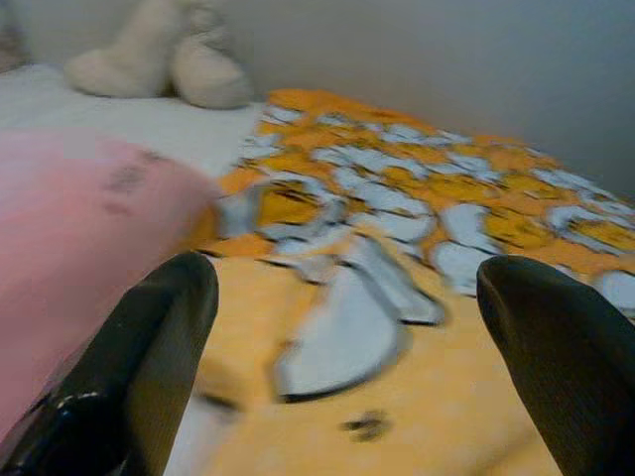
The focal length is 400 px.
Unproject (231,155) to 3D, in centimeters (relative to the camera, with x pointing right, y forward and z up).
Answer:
(-16.1, 77.6, 15.5)

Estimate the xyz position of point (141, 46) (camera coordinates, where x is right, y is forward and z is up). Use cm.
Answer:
(-44.3, 102.7, 48.4)

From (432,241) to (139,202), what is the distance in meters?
0.37

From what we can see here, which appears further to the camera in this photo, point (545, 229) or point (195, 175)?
point (545, 229)

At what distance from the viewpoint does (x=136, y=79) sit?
1.04m

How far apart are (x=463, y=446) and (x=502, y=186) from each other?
2.189ft

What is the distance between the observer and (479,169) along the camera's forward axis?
876 mm

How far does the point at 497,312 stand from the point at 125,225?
0.28 m

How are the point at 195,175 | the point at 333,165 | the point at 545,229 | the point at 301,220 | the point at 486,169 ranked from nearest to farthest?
the point at 195,175, the point at 301,220, the point at 545,229, the point at 333,165, the point at 486,169

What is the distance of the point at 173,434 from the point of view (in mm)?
75

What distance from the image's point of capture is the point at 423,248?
518 millimetres

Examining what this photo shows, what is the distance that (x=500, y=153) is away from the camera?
101.7cm

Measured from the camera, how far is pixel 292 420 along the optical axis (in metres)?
0.24

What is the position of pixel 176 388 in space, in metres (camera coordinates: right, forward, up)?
(-0.026, 0.074, -0.028)

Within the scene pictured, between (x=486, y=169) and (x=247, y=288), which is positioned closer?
(x=247, y=288)

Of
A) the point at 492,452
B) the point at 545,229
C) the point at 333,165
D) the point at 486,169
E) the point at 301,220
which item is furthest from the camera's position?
the point at 486,169

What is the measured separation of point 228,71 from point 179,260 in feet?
3.49

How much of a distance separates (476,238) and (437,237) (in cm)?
6.2

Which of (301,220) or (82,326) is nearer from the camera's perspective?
(82,326)

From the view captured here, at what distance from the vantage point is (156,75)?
3.489ft

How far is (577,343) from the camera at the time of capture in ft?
0.22

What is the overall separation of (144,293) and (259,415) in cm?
19.4

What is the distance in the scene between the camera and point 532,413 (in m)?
0.08
